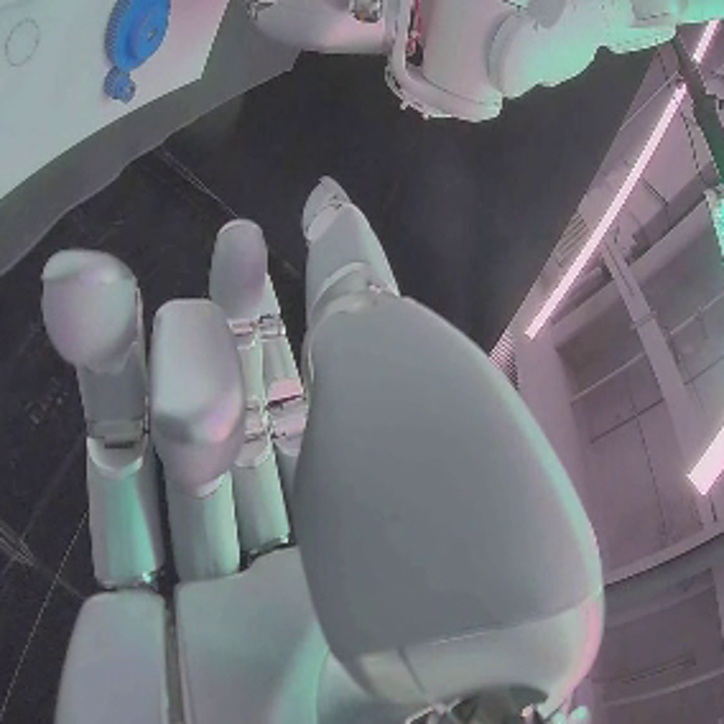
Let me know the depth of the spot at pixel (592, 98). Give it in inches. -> It's roughly 39.3 in from the lens.
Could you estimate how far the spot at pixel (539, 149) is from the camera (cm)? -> It's 107.6 cm away.
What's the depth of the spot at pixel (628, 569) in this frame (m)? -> The camera is 1.374 m from the spot at pixel (628, 569).
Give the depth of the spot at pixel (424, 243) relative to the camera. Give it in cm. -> It's roughly 119.9 cm from the lens.
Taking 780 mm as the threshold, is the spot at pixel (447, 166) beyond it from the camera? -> yes
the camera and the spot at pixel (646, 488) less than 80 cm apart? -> no
